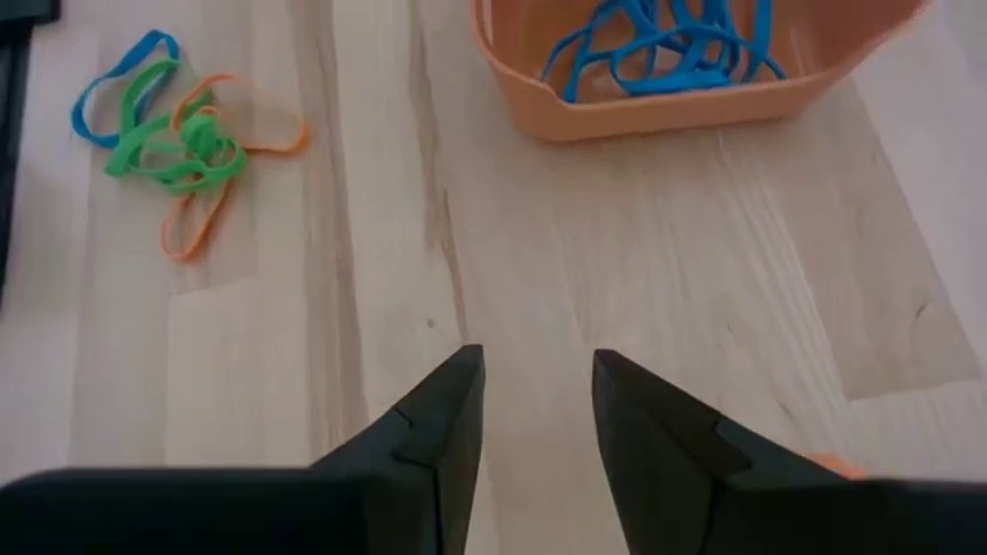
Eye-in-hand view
Q: Where is the orange basket near (827,31) vertically relative to where my hand is pointing, in the wrist camera image, in cm?
A: Up: 8.2 cm
Q: if the hand moves 7.9 cm straight ahead, does it still fall short of the orange basket near (827,31)
A: Yes
Q: Tell me the sideways distance I'd have to cover to line up with the orange basket near (827,31). Report lengths in cm.
A: Right: 13.3 cm
